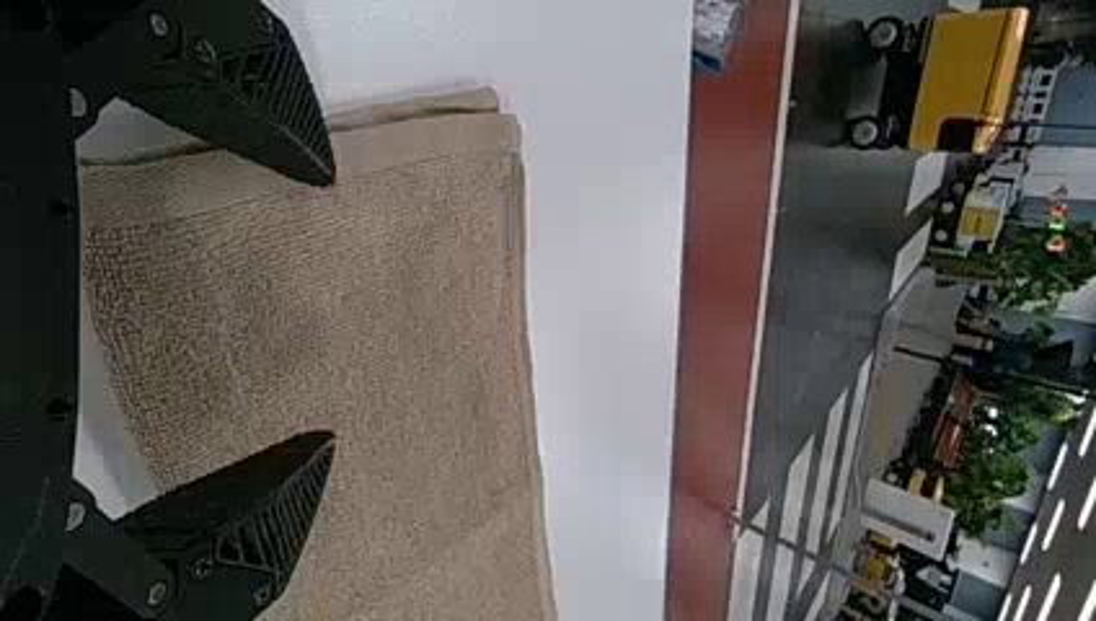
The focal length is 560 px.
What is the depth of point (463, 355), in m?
0.267
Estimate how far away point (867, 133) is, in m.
3.338
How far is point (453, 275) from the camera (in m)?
0.251
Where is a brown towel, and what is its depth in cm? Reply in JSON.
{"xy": [306, 309], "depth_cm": 20.0}
